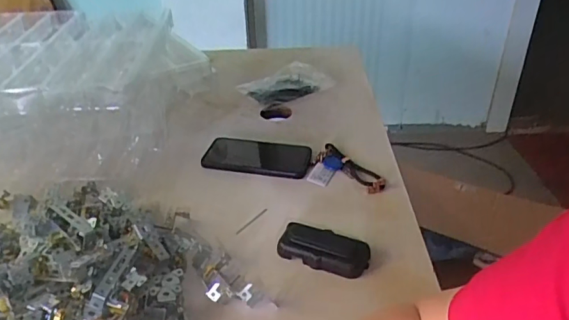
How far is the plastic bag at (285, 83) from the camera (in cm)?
96.6
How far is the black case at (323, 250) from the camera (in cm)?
56.5
